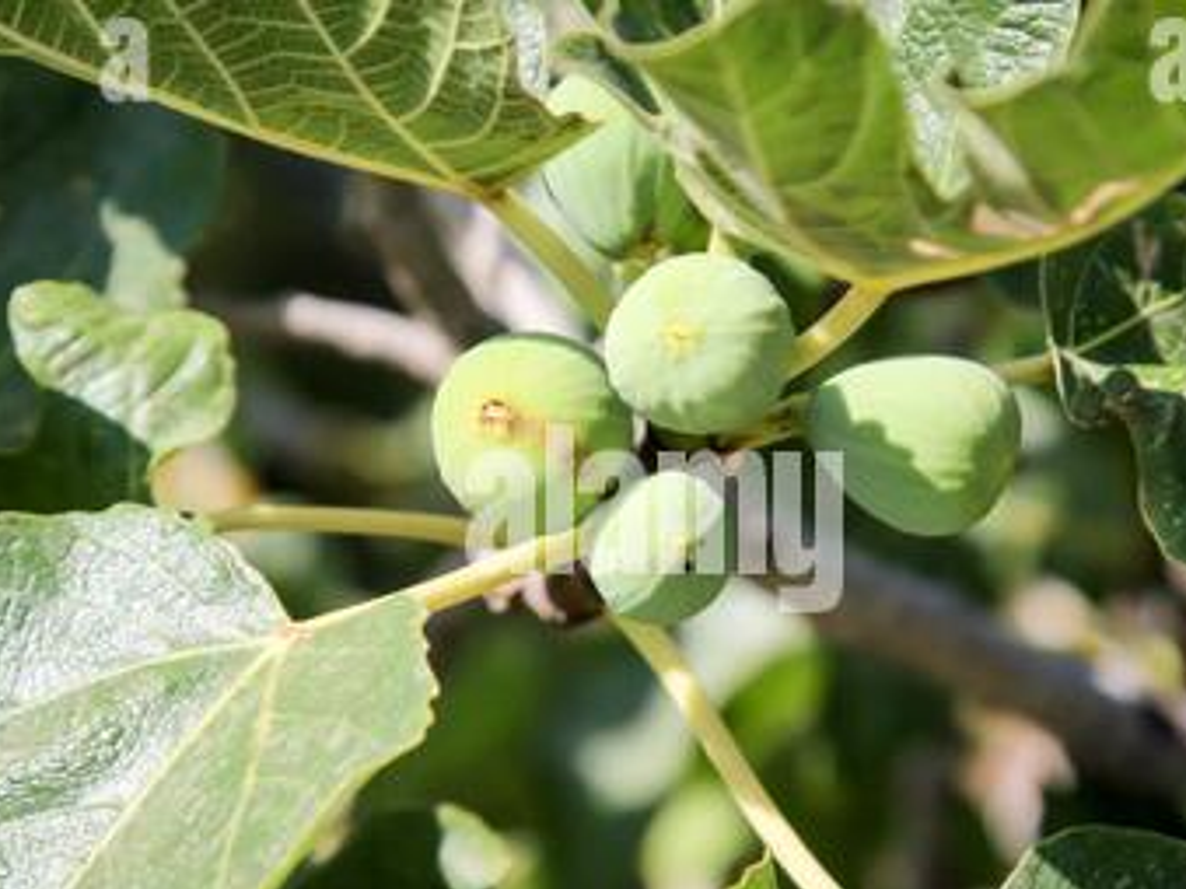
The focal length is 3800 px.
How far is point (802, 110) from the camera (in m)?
0.647
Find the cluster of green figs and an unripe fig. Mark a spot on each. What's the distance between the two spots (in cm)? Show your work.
Cluster of green figs: pixel (690, 400), depth ≈ 68.3 cm
Unripe fig: pixel (921, 439), depth ≈ 69.3 cm
Offset across the image ≈ 4.3 cm
Depth offset = 69.3 - 68.3 = 1.0 cm
Straight-line distance = sqrt(offset across the image^2 + depth offset^2) = sqrt(4.3^2 + 1.0^2) = 4.4 cm
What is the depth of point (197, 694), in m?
0.710
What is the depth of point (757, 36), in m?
0.632
